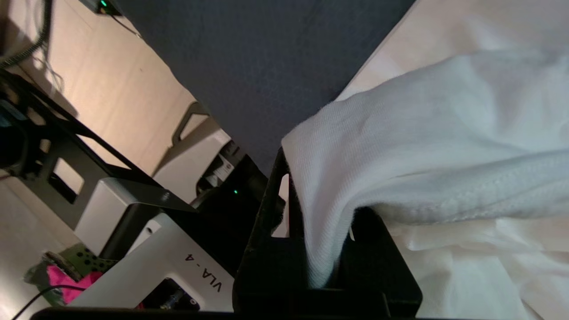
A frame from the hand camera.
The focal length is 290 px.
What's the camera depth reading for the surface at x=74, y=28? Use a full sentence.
The camera's distance to the surface at x=74, y=28 comes out to 110.8 cm.
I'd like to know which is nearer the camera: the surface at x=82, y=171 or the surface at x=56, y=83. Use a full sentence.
Comparing the surface at x=82, y=171 with the surface at x=56, y=83, the nearer to the camera is the surface at x=82, y=171.
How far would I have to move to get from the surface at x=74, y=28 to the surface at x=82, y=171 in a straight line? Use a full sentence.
From the surface at x=74, y=28 to the surface at x=82, y=171 it is 103.6 cm.
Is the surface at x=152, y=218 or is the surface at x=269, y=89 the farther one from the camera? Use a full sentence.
In this photo, of the surface at x=152, y=218 and the surface at x=269, y=89, the more distant one is the surface at x=152, y=218.
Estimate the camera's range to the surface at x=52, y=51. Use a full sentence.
The distance from the camera to the surface at x=52, y=51 is 119.9 cm.
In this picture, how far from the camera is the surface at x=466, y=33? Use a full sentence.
The camera sees the surface at x=466, y=33 at a depth of 17.5 cm.
